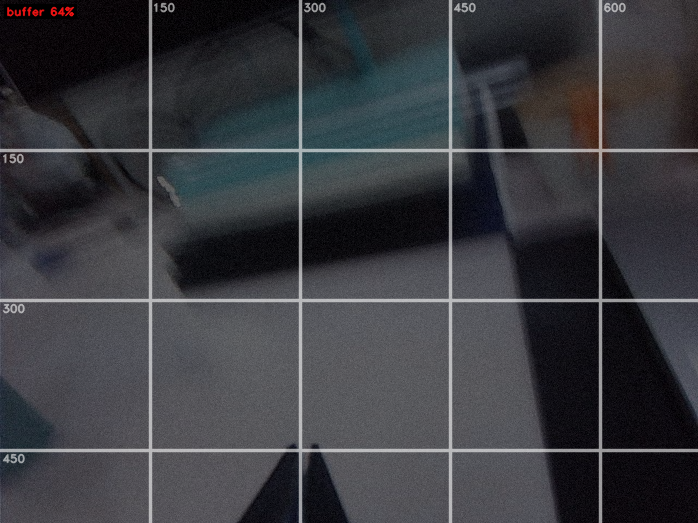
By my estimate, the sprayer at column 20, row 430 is 31.1cm from the camera.
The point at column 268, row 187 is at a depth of 41.2cm.
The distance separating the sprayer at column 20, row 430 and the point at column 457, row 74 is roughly 39.9cm.
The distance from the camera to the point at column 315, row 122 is 40.0cm.
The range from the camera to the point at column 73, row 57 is 43.7cm.
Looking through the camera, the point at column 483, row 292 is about 32.0cm away.
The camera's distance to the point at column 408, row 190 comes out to 37.9cm.
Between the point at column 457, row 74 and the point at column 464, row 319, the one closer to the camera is the point at column 464, row 319.
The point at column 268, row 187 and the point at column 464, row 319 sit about 20.2cm from each other.
